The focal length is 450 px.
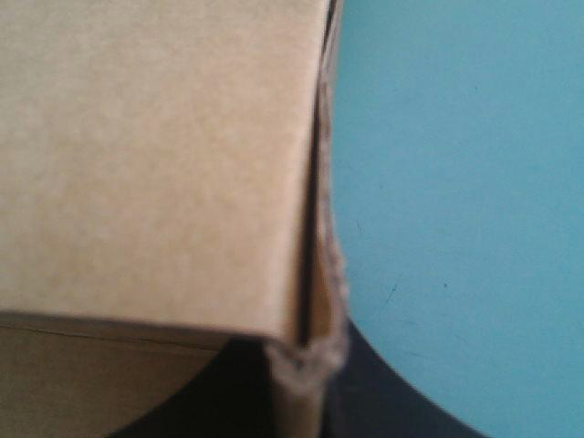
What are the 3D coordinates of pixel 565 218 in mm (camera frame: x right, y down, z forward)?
(206, 16, 342)

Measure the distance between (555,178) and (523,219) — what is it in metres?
0.043

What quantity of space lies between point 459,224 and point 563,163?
9.6cm

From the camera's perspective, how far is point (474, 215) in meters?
0.347

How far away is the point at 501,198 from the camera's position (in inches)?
13.79

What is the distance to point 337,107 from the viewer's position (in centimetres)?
38.8

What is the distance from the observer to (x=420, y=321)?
326 mm

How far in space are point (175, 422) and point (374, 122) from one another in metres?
0.343

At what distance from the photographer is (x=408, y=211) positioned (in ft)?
1.158

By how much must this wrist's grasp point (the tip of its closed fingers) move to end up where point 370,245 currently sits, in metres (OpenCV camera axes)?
(0.060, 0.004, 0.225)

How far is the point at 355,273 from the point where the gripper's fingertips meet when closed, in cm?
22.5

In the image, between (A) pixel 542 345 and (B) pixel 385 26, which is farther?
(B) pixel 385 26

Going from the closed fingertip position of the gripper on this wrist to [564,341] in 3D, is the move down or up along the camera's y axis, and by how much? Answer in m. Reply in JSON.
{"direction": "down", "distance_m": 0.067}

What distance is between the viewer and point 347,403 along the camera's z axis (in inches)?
2.70

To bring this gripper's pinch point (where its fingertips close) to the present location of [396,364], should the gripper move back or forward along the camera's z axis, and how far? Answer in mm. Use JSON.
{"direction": "forward", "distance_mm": 195}

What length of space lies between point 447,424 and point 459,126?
342 millimetres

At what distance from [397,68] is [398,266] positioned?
17.4cm

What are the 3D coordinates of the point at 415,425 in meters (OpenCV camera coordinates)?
(0.017, 0.031, 0.062)

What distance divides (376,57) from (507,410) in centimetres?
29.1

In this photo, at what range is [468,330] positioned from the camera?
12.65 inches

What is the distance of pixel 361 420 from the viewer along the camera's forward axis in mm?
63

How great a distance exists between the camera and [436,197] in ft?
1.163

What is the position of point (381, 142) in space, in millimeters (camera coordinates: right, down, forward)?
(75, -46, 374)
